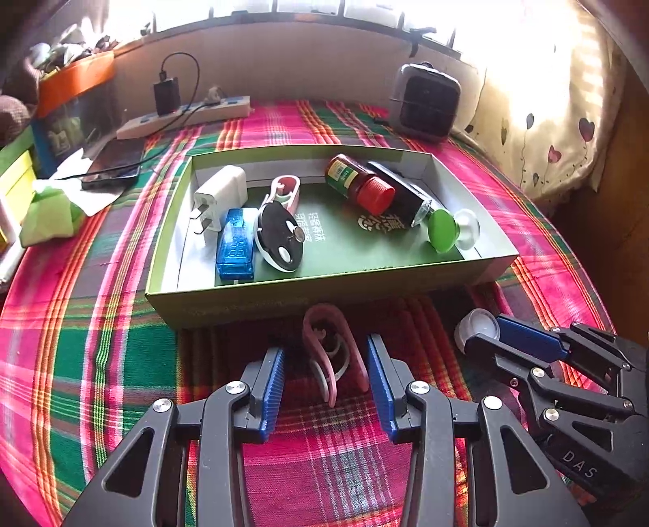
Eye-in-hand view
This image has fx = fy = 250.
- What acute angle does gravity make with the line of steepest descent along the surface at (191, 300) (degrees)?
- About 1°.
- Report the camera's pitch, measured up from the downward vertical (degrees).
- About 41°.
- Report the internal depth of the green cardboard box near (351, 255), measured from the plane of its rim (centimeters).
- About 3.5 centimeters.
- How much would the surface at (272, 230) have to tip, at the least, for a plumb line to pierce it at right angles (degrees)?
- About 55°.
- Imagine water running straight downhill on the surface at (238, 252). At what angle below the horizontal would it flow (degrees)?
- About 2°.
